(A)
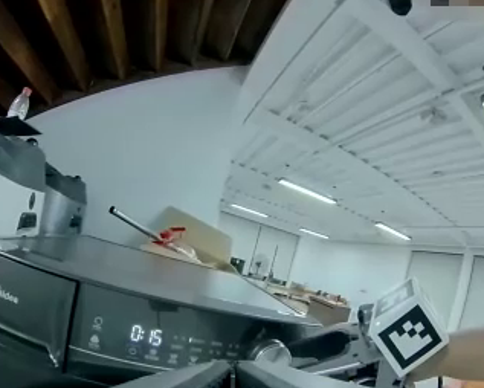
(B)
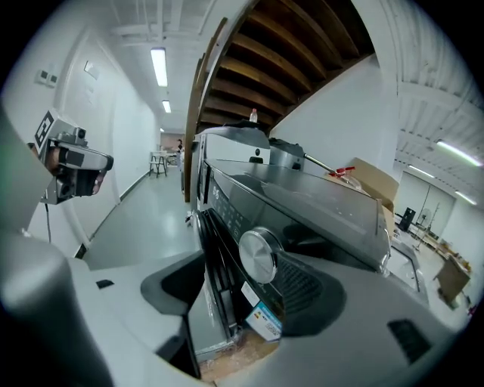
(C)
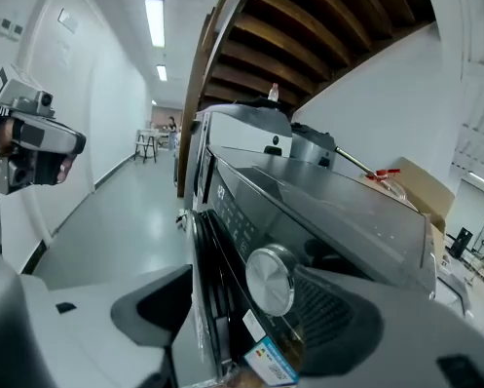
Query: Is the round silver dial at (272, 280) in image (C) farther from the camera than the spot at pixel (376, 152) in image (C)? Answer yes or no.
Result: No.
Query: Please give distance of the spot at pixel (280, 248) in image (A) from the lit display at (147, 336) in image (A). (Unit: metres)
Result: ~5.87 m
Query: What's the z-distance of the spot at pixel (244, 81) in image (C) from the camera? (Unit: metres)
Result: The camera is 1.31 m from the spot at pixel (244, 81) in image (C).
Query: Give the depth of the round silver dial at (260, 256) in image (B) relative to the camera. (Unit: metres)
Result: The camera is 0.10 m from the round silver dial at (260, 256) in image (B).
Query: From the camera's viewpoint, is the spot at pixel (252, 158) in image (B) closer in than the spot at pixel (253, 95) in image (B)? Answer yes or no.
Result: Yes.
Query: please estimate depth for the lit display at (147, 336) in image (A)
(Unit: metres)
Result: Around 0.24 m.
